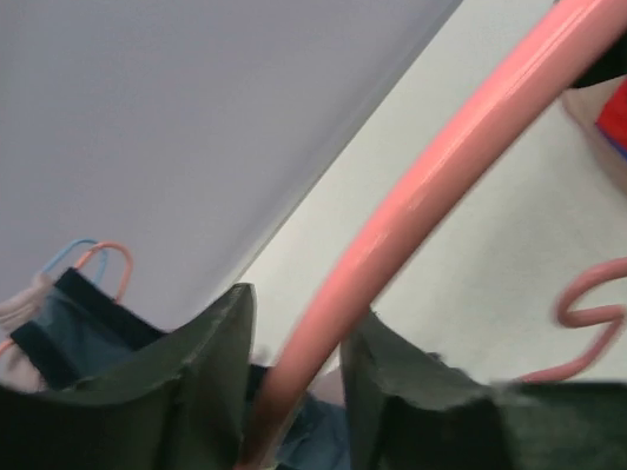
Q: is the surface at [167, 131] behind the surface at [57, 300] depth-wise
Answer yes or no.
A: Yes
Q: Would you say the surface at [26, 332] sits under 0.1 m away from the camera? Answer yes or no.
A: No
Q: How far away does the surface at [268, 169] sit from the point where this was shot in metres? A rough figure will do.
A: 0.76
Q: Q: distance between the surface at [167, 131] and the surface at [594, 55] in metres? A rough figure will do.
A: 0.61
